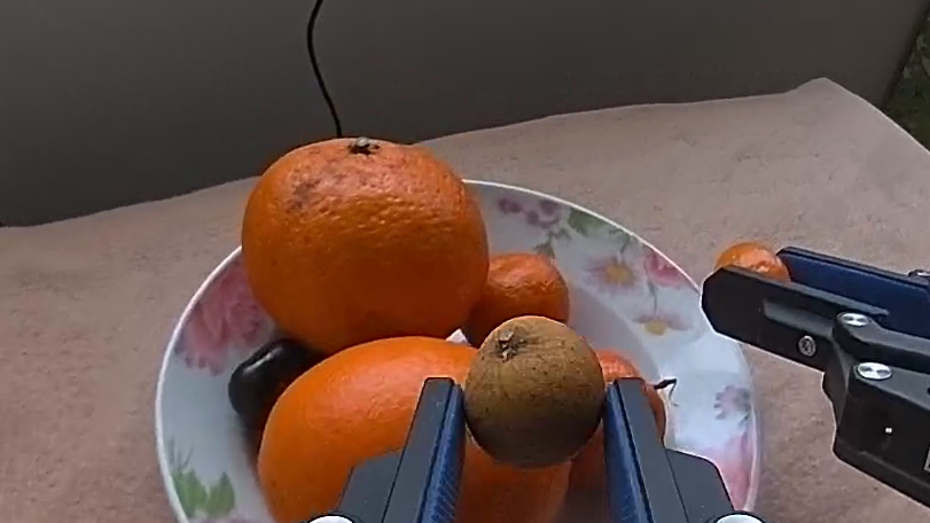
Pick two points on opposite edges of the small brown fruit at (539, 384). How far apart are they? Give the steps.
Physical size ≈ 2.6 cm
Endpoints: (499, 463), (569, 328)
Apparent size = √((569 - 499)² + (463 - 328)²) = 152 px
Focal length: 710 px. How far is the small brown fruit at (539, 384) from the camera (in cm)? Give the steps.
Depth = focal length × physical size / apparent size = 710 × 2.6 / 152 = 12.1 cm
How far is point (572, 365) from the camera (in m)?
0.115
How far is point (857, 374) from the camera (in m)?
0.121
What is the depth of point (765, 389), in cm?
25.3
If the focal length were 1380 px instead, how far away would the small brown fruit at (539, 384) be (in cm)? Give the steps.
Depth = focal length × physical size / apparent size = 1380 × 2.6 / 152 = 23.6 cm
